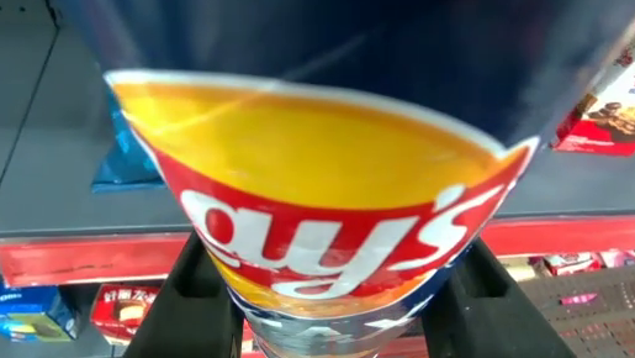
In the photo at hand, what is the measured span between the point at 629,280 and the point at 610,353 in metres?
0.085

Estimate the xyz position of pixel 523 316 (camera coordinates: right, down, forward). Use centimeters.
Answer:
(3.9, 2.6, 7.8)

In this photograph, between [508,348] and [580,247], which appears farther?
[580,247]

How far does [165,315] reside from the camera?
0.078 meters

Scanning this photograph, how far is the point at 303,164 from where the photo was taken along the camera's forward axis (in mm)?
45

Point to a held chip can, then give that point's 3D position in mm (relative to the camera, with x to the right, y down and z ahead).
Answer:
(326, 175), at (1, 0, 46)

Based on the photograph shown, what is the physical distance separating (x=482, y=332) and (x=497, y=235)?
1.175ft

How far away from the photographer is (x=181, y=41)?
0.036m

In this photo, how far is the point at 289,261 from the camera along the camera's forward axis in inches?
2.37

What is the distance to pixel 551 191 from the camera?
42.1 cm

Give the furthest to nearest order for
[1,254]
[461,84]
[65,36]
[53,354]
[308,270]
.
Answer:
[53,354]
[65,36]
[1,254]
[308,270]
[461,84]

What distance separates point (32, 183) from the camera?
0.328 meters

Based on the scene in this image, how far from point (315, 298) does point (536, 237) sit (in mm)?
415

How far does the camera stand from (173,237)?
319 millimetres

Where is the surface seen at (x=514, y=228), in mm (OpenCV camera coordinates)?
(190, 49, 398)

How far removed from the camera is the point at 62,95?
39.0cm

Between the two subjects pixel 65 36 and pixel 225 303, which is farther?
pixel 65 36

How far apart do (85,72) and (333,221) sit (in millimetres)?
452
